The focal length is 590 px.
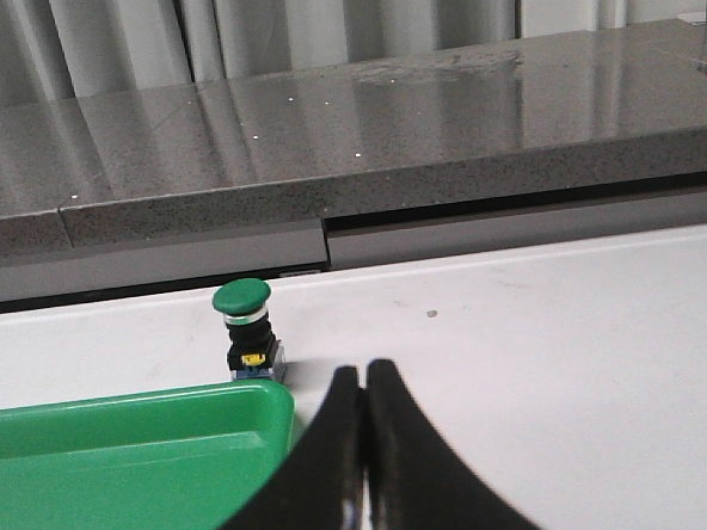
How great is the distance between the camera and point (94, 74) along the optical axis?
1068mm

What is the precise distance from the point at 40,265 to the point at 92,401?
0.731 feet

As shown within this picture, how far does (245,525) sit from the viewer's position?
0.066 meters

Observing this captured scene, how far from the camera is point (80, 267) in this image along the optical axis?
558mm

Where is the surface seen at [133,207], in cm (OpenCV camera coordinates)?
(-19.3, -5.1, 51.7)

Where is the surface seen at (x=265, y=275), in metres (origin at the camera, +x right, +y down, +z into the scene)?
(-0.084, 0.010, 0.566)

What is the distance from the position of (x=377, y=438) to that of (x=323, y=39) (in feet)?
3.477

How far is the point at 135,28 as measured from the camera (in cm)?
102.1

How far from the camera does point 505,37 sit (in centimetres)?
103.1

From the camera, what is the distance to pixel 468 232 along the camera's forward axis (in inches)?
21.69

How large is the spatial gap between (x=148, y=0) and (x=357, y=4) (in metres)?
0.355

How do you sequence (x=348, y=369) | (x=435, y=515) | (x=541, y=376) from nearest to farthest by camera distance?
(x=435, y=515) → (x=348, y=369) → (x=541, y=376)

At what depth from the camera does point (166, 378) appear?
17.66 inches

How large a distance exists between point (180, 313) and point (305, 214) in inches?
5.62

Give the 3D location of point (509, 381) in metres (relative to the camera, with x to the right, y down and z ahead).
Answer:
(0.104, 0.078, 0.396)

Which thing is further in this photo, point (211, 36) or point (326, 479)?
point (211, 36)

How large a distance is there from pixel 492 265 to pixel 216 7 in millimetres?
742

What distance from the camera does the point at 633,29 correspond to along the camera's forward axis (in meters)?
0.972

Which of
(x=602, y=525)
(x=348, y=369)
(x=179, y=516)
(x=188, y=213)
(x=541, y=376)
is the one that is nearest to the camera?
(x=348, y=369)

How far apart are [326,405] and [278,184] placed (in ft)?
1.413

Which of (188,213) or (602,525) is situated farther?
(188,213)

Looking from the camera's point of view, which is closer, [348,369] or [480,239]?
[348,369]

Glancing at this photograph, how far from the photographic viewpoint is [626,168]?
0.510m
